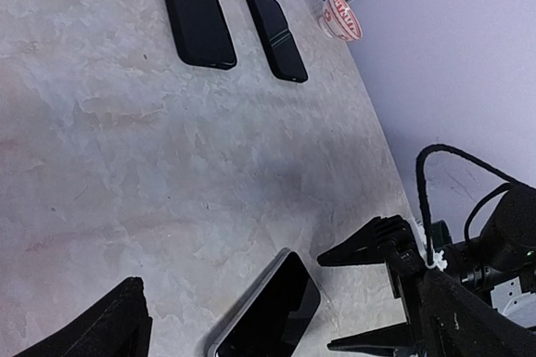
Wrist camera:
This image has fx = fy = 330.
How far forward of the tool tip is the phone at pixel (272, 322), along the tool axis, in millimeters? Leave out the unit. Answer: 94
